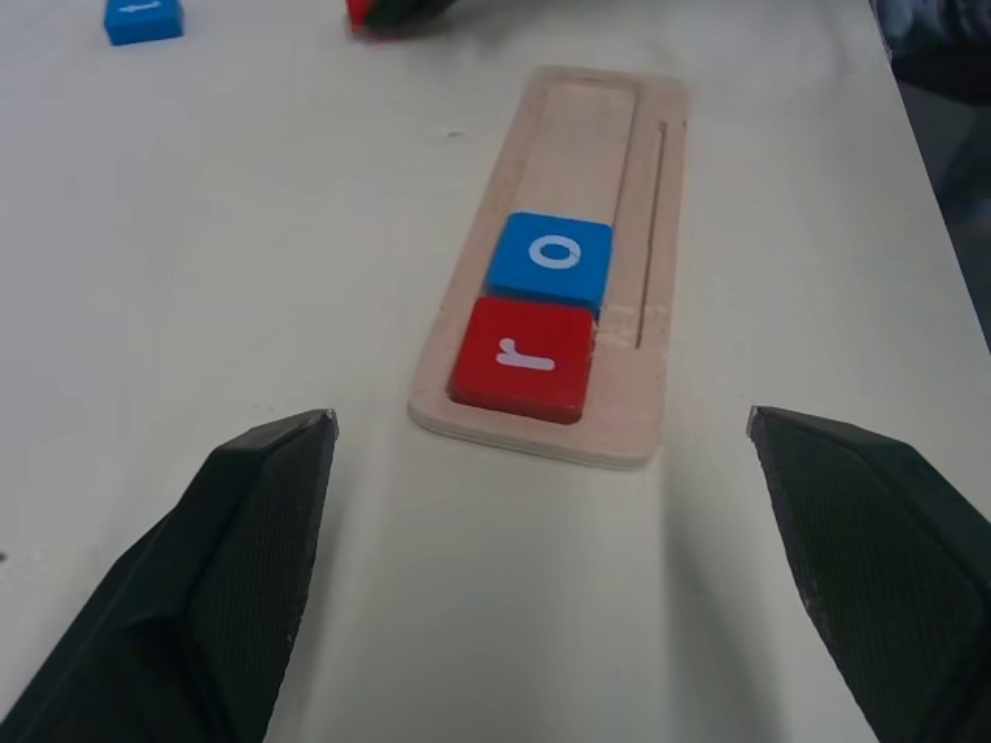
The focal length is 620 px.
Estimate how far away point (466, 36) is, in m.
0.269
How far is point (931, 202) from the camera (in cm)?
20.1
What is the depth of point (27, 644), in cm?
12.1
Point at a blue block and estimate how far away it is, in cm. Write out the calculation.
Position in the image: (552, 259)
Edges: (495, 248), (608, 271)
Size in the image = √((608 − 495)² + (271 − 248)²) = 115 px
Real size ≈ 3.2 cm
Distance from the camera = focal length × real size / size in the image = 620 × 3.2 / 115 = 17.3 cm
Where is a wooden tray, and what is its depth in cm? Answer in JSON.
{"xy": [593, 150], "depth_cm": 21.0}
